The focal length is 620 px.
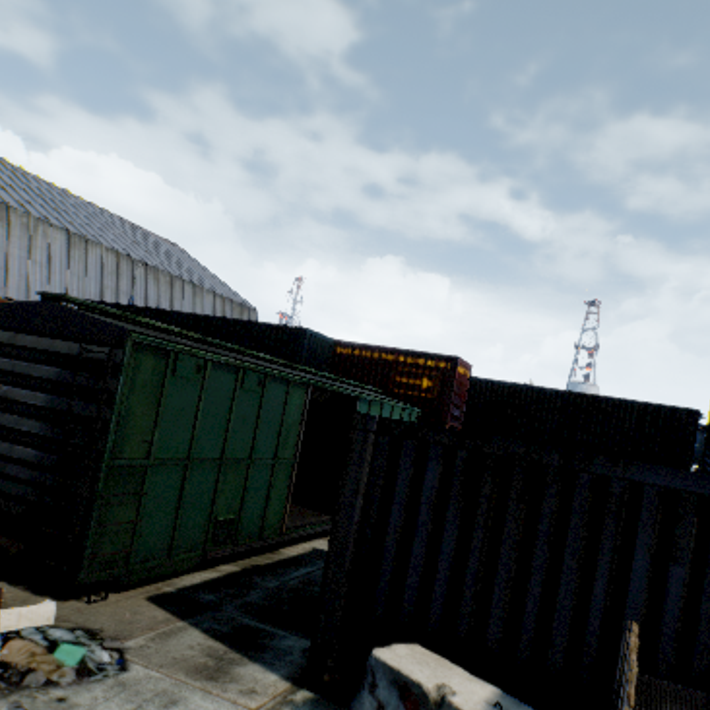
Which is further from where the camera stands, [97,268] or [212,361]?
[97,268]

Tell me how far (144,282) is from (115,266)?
2.99 meters

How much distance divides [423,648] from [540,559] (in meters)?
1.42

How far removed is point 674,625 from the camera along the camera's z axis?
528cm

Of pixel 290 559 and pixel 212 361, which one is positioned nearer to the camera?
pixel 212 361

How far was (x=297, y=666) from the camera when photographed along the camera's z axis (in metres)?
7.01

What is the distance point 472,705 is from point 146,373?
5.73m

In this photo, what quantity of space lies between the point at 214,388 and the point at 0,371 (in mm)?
2903

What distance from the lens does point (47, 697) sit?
550 centimetres

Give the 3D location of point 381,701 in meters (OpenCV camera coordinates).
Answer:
(0.25, 3.09, 5.33)

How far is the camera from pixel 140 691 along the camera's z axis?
5.86m

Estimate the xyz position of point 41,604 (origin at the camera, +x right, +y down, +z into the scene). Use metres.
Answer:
(-3.50, 2.83, 6.96)

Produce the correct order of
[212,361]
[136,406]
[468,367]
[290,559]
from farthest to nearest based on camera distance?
[468,367] > [290,559] > [212,361] > [136,406]

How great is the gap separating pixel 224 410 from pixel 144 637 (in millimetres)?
3777

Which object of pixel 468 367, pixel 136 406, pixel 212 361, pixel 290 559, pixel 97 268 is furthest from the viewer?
pixel 97 268

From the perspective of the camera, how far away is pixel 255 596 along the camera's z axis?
926 centimetres

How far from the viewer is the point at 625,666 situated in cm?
413

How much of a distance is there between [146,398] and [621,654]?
6374 millimetres

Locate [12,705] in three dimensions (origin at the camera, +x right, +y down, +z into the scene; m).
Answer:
(-2.93, 3.03, 5.29)

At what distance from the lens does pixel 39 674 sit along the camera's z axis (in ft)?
19.3

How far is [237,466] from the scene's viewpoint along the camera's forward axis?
417 inches

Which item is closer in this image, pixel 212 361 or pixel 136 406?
pixel 136 406

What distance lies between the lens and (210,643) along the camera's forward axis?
727 centimetres
